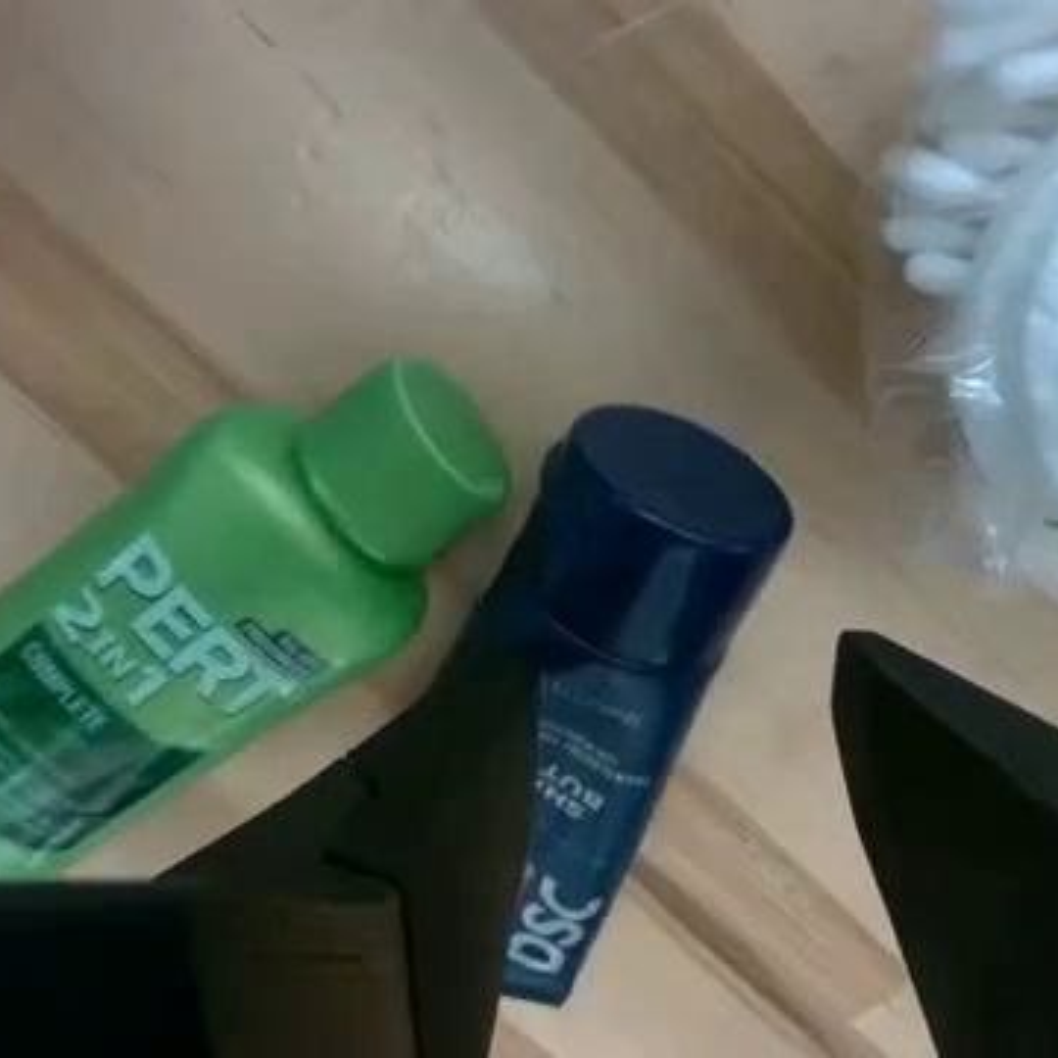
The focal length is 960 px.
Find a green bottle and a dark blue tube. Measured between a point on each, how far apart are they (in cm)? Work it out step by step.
Green bottle: at (121, 692), depth ≈ 11.5 cm
Dark blue tube: at (636, 545), depth ≈ 10.2 cm
Gap in the image plane ≈ 6.4 cm
Depth gap = 11.5 - 10.2 = 1.3 cm
Total distance = √(gap in the image plane² + depth gap²) = √(6.4² + 1.3²) = 6.5 cm
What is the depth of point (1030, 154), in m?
0.10
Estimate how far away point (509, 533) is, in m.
0.13
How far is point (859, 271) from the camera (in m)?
0.12
